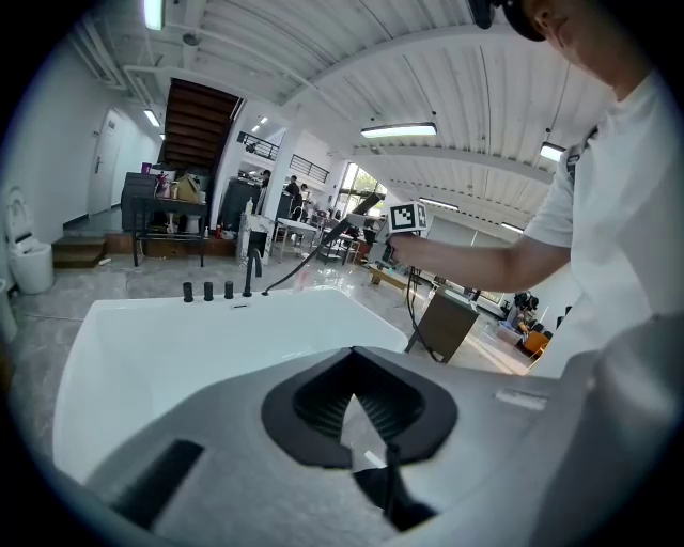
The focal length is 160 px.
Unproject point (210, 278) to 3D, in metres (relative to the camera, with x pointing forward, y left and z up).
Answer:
(1.700, 1.734, -0.089)

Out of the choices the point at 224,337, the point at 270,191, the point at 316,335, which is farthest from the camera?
the point at 270,191

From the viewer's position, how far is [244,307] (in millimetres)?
767

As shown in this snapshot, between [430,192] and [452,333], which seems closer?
[452,333]

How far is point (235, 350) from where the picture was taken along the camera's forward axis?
746mm

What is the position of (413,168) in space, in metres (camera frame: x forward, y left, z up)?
(3.366, -1.615, 2.504)

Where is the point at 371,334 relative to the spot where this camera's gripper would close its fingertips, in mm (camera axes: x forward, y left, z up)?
(943, -163, -381)

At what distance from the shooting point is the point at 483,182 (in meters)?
2.476

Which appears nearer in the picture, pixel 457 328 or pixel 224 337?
pixel 224 337

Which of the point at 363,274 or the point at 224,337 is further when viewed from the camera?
the point at 363,274

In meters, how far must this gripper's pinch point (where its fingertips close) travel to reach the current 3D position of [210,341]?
0.911

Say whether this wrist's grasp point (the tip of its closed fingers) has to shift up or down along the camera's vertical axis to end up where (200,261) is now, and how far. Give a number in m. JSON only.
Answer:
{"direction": "up", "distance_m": 0.207}

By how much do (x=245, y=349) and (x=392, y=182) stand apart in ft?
17.660

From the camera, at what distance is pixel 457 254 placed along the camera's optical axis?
305mm

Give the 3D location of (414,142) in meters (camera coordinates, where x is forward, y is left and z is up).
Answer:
(2.346, -1.228, 2.342)

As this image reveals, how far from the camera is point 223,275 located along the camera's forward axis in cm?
189.7

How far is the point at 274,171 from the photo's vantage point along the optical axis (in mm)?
2479

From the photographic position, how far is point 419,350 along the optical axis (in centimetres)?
175.2

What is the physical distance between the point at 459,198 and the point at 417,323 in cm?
358.6

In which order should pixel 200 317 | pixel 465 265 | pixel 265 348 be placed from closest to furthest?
pixel 465 265, pixel 200 317, pixel 265 348

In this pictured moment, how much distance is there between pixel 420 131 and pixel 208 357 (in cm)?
299.2

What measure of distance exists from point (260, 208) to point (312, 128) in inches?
74.08

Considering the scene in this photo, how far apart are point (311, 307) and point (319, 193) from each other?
553.4 centimetres

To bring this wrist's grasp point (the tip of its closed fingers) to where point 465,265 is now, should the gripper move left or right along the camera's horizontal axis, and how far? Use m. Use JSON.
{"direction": "right", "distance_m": 0.242}

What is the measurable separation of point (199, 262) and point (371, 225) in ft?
8.859

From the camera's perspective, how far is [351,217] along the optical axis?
16.34 inches

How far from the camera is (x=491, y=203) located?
309.9 cm
